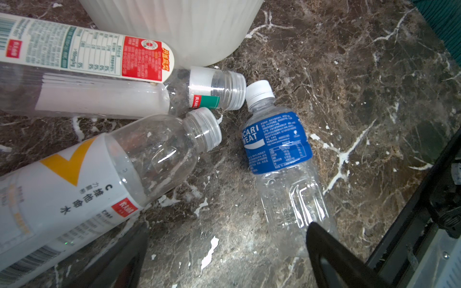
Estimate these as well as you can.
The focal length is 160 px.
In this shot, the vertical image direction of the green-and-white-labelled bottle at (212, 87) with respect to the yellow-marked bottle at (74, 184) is up.
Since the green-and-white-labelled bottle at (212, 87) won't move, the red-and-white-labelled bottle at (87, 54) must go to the right in the image to meet it.
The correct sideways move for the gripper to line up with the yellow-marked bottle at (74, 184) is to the left.
